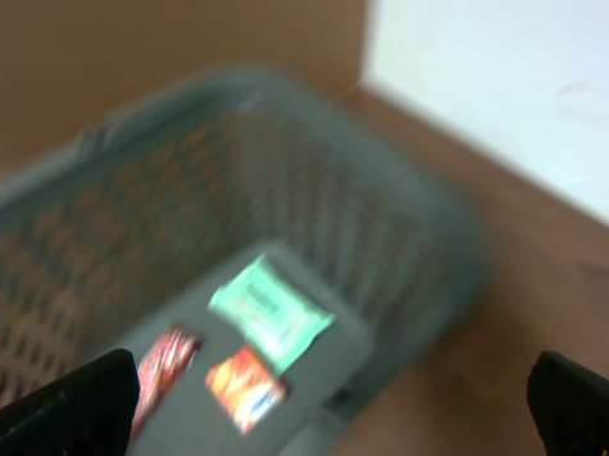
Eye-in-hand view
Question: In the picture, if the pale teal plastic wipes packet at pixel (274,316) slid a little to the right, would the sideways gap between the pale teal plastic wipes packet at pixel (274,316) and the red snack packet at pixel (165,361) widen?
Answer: yes

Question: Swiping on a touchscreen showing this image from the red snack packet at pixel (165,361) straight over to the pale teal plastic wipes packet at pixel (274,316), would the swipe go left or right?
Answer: right

